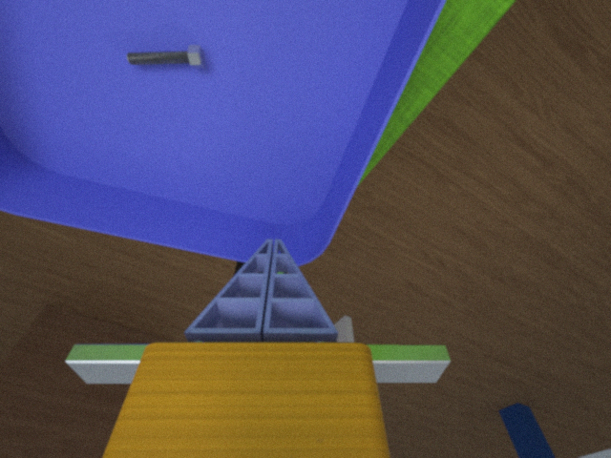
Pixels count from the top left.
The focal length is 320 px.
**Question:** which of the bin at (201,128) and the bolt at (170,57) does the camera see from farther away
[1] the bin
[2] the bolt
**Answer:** 1

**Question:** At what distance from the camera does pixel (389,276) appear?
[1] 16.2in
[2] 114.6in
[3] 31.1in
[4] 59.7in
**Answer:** 4

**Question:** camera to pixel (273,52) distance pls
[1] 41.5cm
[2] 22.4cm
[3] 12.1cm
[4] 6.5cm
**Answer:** 2

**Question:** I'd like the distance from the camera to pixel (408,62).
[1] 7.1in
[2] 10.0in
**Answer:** 1

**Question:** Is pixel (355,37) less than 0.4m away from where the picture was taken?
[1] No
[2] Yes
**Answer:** 2

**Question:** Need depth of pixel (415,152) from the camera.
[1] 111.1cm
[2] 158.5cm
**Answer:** 1

